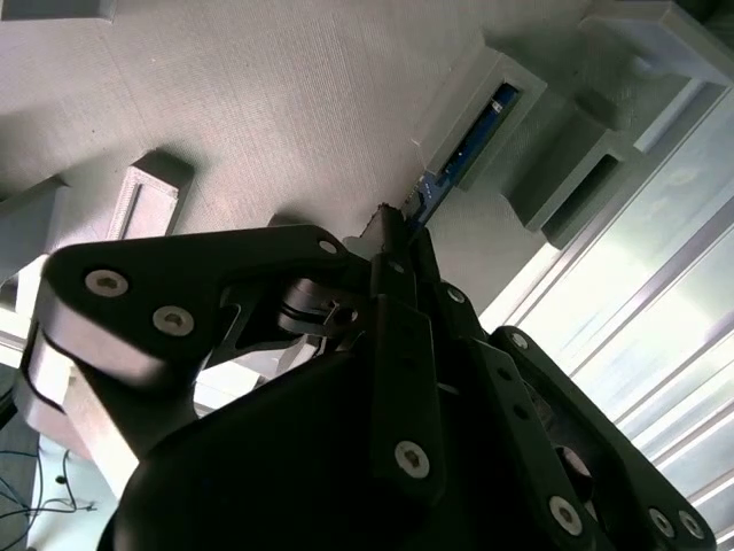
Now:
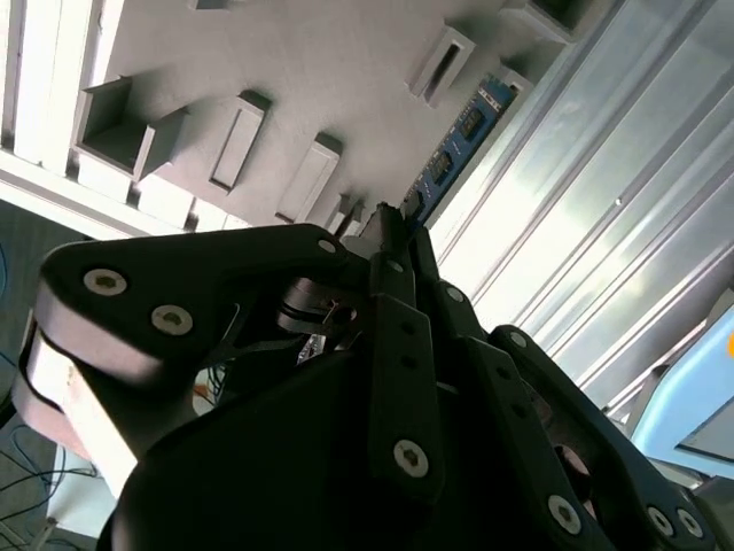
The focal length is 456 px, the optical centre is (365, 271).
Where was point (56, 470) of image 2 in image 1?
[34, 500]
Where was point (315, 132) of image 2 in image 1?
[270, 212]
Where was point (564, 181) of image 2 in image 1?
[655, 279]
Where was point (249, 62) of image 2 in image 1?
[153, 106]
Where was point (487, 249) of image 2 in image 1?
hidden
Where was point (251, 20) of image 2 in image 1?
[149, 36]
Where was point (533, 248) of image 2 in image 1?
[599, 365]
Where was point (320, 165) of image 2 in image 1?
hidden
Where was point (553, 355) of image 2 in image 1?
hidden
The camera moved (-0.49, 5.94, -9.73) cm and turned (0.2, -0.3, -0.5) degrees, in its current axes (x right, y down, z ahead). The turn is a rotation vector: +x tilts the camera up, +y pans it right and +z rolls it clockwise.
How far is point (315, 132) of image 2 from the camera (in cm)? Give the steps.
Same point in image 1: (270, 212)
Lens distortion: small
Corrected for the turn = (270, 212) rotated by (-0.2, 0.3, 0.5) degrees = (273, 213)
Shift in y = 213 − 132 = 81 px
Pixels from centre = 213 − 271 = -58 px
Depth = (focal length × move down − pixels from centre × move ahead) / shift = (456 × 5.94 − (-58) × (-9.73)) / 81 = (2708.64 − 564.34) / 81 = 2144.3 / 81 = 26.5 cm
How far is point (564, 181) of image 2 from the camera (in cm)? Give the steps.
Same point in image 1: (655, 279)
Lens distortion: small
Corrected for the turn = (655, 279) rotated by (-0.2, 0.3, 0.5) degrees = (658, 283)
Shift in y = 283 − 181 = 102 px
Pixels from centre = 283 − 271 = 12 px
Depth = (focal length × move down − pixels from centre × move ahead) / shift = (456 × 5.94 − 12 × (-9.73)) / 102 = (2708.64 − (-116.76)) / 102 = 2825.4 / 102 = 27.7 cm
